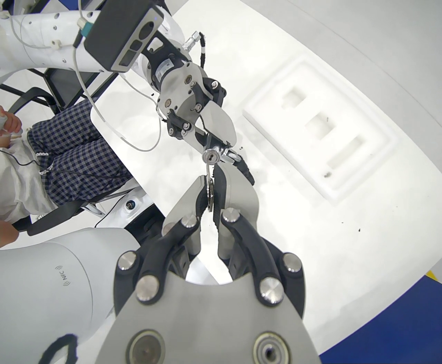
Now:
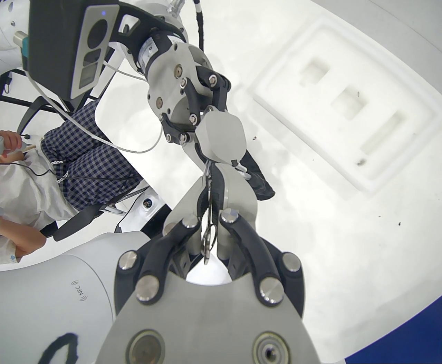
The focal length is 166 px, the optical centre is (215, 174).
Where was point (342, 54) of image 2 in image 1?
[316, 86]
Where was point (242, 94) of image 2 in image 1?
[232, 111]
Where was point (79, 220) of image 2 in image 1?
[60, 214]
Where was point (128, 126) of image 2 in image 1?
[124, 126]
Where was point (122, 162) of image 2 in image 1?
[111, 160]
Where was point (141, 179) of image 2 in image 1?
[128, 179]
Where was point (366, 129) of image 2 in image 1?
[332, 148]
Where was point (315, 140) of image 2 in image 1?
[291, 153]
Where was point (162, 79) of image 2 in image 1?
[174, 85]
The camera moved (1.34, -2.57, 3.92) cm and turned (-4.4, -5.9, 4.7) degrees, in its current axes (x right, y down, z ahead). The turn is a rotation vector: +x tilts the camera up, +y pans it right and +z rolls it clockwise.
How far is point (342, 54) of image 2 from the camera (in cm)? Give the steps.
Same point in image 1: (316, 86)
Lens distortion: too large to triangulate
Depth by eye ≈ 29.4 cm
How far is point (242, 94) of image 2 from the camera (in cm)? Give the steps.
Same point in image 1: (232, 111)
Lens distortion: small
With the camera's turn undone = (232, 111) rotated by (4.4, 5.9, -4.7) degrees = (244, 93)
Disparity in x = 244 − 242 = 2 px, too small to triangulate
Depth by eye ≈ 38.8 cm
